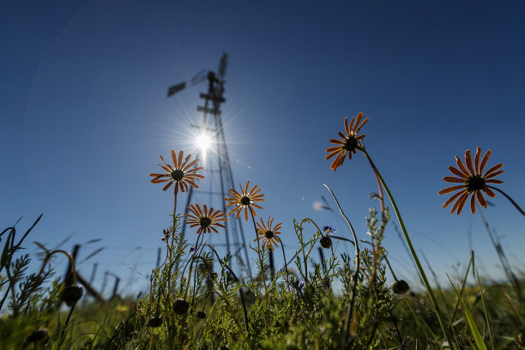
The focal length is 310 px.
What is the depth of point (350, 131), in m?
0.228
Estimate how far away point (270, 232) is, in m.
0.303
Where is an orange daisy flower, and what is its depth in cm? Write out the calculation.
Location: (471, 181)
Opposite edges: (450, 213), (491, 152)
Span in the image = √((491 − 450)² + (213 − 152)²) = 73 px
Physical span ≈ 5.0 cm
Distance = focal length × physical span ÷ span in the image = 310 × 5.0 ÷ 73 = 21.2 cm
